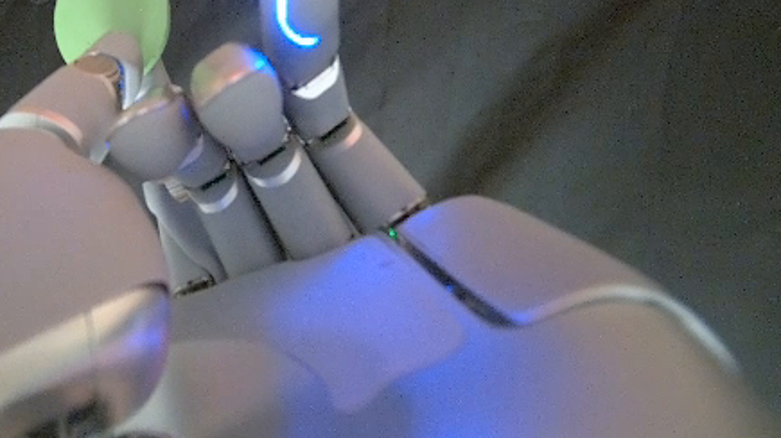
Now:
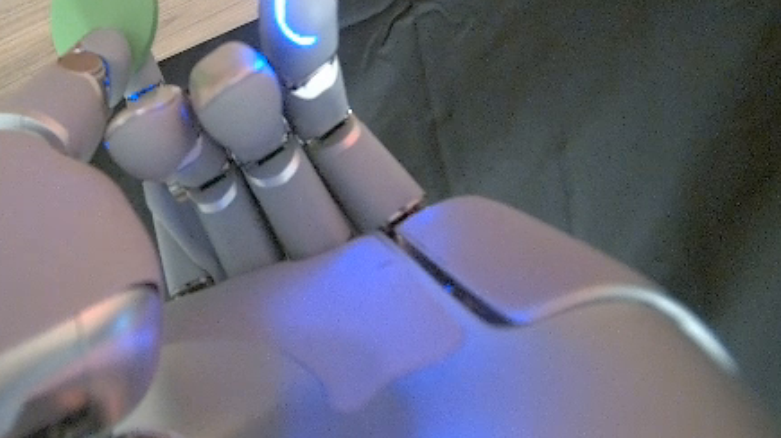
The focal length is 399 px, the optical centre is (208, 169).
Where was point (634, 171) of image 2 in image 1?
[424, 135]
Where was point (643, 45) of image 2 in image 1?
[455, 37]
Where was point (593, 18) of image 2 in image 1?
[428, 6]
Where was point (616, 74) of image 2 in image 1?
[432, 56]
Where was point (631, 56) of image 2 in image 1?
[445, 44]
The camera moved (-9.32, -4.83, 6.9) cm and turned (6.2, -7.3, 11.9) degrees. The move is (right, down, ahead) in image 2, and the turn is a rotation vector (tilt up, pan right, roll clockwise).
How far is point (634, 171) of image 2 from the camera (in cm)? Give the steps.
In image 1: (424, 135)
Lens distortion: small
Corrected for the turn = (424, 135) rotated by (-6.2, 7.3, -11.9) degrees = (484, 125)
Disparity in x = 484 − 634 = -150 px
Pixels from centre = 484 − 208 = 276 px
Depth = (focal length × move right − pixels from centre × move ahead) / disparity = (399 × (-9.32) − 276 × 6.9) / (-150) = (-3718.68 − 1904.4) / (-150) = -5623.08 / (-150) = 37.5 cm
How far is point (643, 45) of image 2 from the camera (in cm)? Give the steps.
In image 1: (455, 37)
Lens distortion: small, but non-square pixels can throw off triangulation
Depth by eye ≈ 37.7 cm
